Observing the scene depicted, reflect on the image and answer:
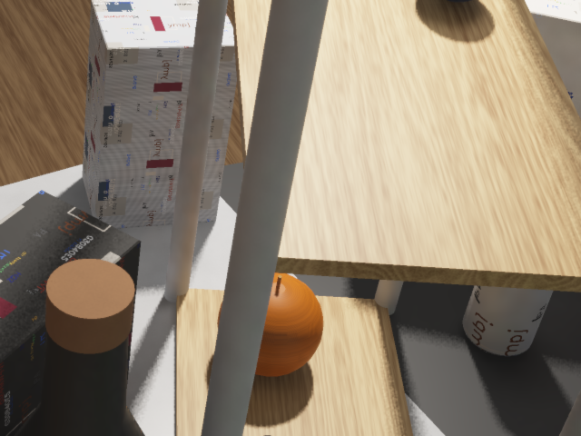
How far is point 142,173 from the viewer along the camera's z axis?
84.8cm

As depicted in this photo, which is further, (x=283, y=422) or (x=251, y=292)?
(x=283, y=422)

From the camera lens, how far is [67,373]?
40.2 cm

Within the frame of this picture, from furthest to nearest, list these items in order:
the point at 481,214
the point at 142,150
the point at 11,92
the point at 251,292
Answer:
the point at 11,92
the point at 142,150
the point at 481,214
the point at 251,292

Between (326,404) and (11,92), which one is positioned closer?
(326,404)

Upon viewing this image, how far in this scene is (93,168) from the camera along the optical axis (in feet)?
2.817

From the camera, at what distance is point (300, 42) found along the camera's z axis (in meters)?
0.347

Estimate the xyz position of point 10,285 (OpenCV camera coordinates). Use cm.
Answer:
(-12.2, 3.0, 50.1)

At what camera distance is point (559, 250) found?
442mm

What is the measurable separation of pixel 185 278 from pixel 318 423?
0.144 m

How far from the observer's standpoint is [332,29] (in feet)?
1.792

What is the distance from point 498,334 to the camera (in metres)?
0.819

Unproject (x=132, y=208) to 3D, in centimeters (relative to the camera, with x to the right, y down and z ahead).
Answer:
(-12.0, -0.7, 86.7)

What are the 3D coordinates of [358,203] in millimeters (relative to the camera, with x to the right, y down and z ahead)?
(26, -6, 445)

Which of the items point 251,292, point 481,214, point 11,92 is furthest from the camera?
point 11,92

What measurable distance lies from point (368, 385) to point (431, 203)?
13.75 inches

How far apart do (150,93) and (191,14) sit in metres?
0.066

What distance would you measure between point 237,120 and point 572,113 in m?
2.156

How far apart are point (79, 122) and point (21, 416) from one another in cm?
210.0

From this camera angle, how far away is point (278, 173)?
378 mm

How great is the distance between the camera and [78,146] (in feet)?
8.153

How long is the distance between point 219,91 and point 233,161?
171.4 centimetres

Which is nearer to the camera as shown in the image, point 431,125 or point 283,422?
point 431,125
